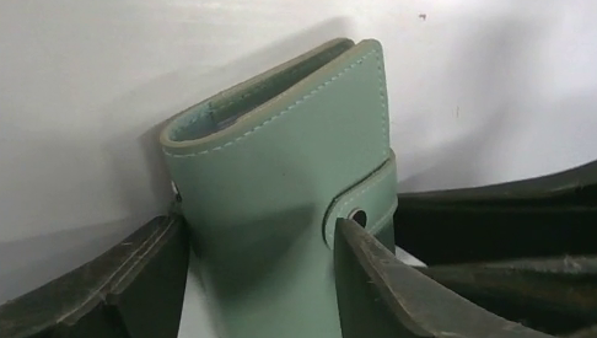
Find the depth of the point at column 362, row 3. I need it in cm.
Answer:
17.4 cm
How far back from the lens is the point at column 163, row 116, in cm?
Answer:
13.7 cm
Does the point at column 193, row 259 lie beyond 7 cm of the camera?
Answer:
yep
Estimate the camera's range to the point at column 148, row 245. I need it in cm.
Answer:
11.5 cm
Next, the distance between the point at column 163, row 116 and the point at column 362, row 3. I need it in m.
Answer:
0.078 m
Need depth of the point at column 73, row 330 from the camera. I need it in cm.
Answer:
7.1 cm
